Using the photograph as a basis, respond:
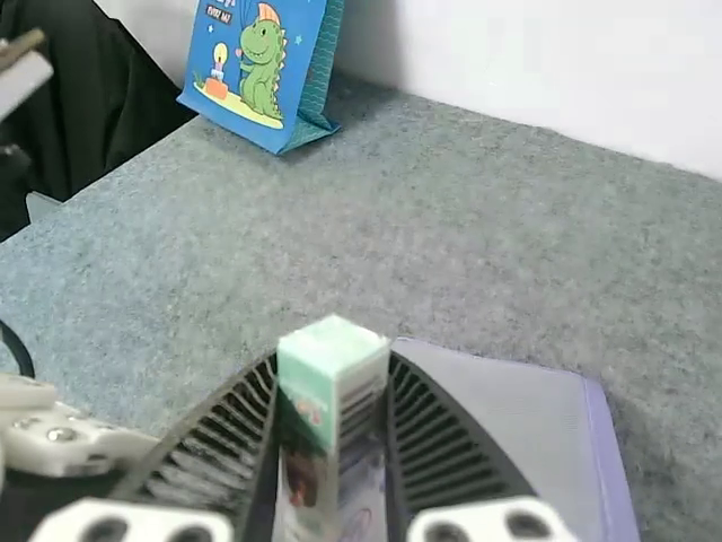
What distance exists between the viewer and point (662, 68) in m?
0.376

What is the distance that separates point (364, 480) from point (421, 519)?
4.0cm

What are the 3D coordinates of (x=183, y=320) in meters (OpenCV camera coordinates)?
(-0.158, 0.041, 0.427)

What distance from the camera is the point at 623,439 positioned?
28.7 cm

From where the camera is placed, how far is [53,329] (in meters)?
0.449

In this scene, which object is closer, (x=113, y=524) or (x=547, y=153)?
(x=113, y=524)

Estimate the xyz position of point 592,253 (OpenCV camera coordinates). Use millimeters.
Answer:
(167, -14, 385)

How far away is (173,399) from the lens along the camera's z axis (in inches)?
14.63

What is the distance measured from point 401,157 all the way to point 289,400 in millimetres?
449

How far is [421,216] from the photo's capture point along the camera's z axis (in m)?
0.457

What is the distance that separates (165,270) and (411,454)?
43.7 cm

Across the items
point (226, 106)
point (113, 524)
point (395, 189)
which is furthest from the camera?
point (226, 106)

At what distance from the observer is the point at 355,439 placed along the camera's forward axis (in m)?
0.108

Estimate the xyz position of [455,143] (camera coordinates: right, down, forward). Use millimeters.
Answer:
(87, -132, 527)

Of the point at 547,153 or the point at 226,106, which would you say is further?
the point at 226,106

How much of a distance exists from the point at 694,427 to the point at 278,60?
48.6cm

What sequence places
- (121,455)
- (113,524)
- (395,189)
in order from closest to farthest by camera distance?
1. (113,524)
2. (121,455)
3. (395,189)

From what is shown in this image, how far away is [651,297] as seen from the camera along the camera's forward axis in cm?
34.7

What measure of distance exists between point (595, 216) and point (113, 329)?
412mm

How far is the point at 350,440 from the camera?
10.6 cm

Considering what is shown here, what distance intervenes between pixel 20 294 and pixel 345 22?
1.425 feet

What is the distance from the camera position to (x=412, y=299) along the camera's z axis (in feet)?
1.281

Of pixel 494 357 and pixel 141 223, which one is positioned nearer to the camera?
pixel 494 357
